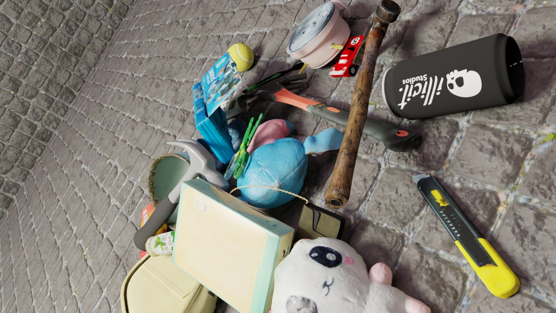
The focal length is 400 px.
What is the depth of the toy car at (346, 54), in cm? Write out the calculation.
Edges: (364, 35), (340, 77)
Actual size across the line of sight ≈ 8.3 cm
Apparent size = √((364 - 340)² + (77 - 35)²) = 48 px
Depth = focal length · actual size / apparent size = 400 · 8.3 / 48 = 69.2 cm
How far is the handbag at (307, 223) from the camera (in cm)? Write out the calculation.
Edges: (237, 187), (340, 238)
Actual size across the line of sight ≈ 16.1 cm
Apparent size = √((340 - 237)² + (238 - 187)²) = 115 px
Depth = focal length · actual size / apparent size = 400 · 16.1 / 115 = 56.0 cm
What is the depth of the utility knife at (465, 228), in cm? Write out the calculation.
Edges: (416, 175), (512, 295)
Actual size across the line of sight ≈ 16.9 cm
Apparent size = √((512 - 416)² + (295 - 175)²) = 154 px
Depth = focal length · actual size / apparent size = 400 · 16.9 / 154 = 43.9 cm
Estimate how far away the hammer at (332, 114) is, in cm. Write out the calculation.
Edges: (240, 96), (420, 143)
Actual size across the line of sight ≈ 29.6 cm
Apparent size = √((420 - 240)² + (143 - 96)²) = 186 px
Depth = focal length · actual size / apparent size = 400 · 29.6 / 186 = 63.7 cm
